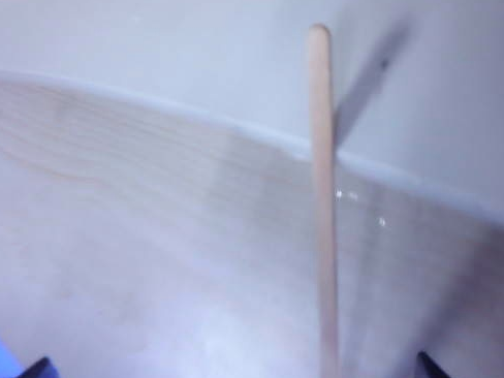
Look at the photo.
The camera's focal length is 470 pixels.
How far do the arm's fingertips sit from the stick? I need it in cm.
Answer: about 8.0 cm
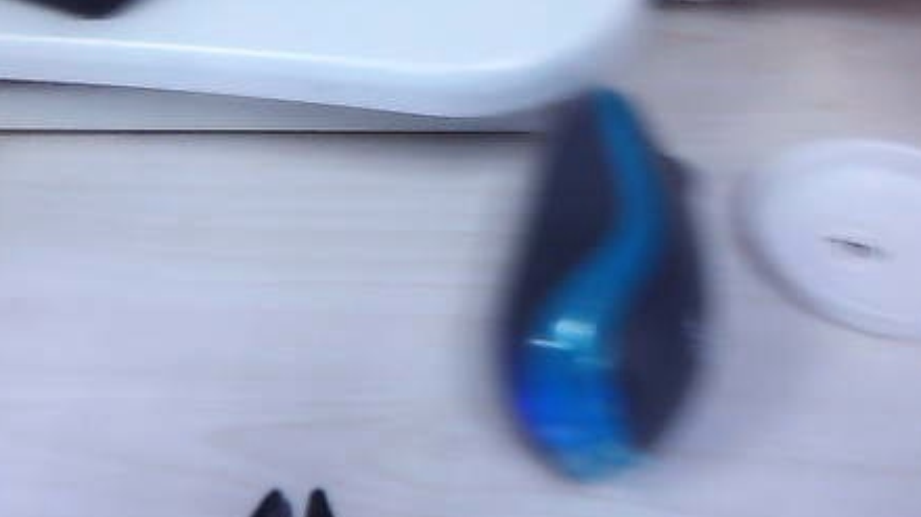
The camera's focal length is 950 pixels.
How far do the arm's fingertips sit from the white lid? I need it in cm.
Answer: about 22.0 cm
